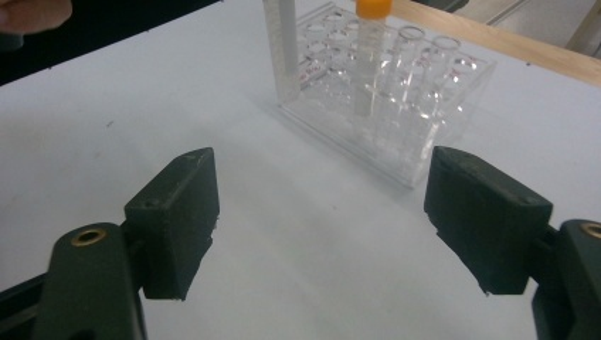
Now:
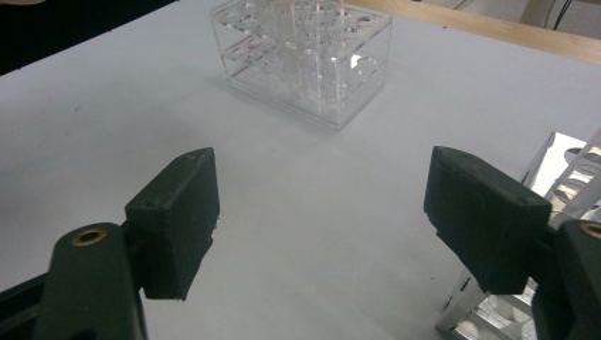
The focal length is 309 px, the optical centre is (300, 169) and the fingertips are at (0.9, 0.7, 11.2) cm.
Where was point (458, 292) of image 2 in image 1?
out of view
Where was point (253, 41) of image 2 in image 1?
[318, 70]
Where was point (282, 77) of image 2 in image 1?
[349, 116]
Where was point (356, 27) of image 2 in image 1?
[452, 74]
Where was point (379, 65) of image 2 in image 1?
[466, 114]
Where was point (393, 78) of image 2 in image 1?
[474, 126]
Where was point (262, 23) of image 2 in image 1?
[335, 53]
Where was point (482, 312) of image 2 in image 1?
out of view
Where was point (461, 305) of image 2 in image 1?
out of view
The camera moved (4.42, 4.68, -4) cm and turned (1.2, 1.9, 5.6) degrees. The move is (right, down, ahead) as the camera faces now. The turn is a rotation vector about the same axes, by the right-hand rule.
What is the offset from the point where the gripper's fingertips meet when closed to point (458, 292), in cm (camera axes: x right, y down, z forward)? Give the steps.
In image 1: out of view, so can't triangulate
Depth ~ 15.4 cm
Right of the camera = (x - centre x) * depth / focal length = (458 - 300) * 15.4 / 309 = 7.9 cm
Down from the camera = (y - centre y) * depth / focal length = (292 - 169) * 15.4 / 309 = 6.1 cm
From the fingertips = (right, down, depth) - fingertips = (7.9, 6.1, 15.4) - (0.9, 0.7, 11.2) = (7.0, 5.4, 4.2) cm
Between the fingers? no
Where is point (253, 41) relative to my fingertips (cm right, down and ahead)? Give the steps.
In image 1: (318, 70)
Lens distortion: small
Without the rotation = (318, 70) rotated by (-1.2, -1.9, -5.6) degrees = (298, 76)
Shift in x = 298 - 253 = 45 px
Pixels from centre = 298 - 300 = -2 px
Depth = (focal length * move right - pixels from centre * move ahead) / shift = (309 * 4.42 - (-2) * (-4)) / 45 = (1365.78 - 8) / 45 = 1357.78 / 45 = 30.2 cm
Right of the camera = (x - centre x) * depth / focal length = (253 - 300) * 30.2 / 309 = -4.6 cm
Down from the camera = (y - centre y) * depth / focal length = (41 - 169) * 30.2 / 309 = -12.5 cm
From the fingertips = (right, down, depth) - fingertips = (-4.6, -12.5, 30.2) - (0.9, 0.7, 11.2) = (-5.5, -13.2, 19.0) cm
Between the fingers? no
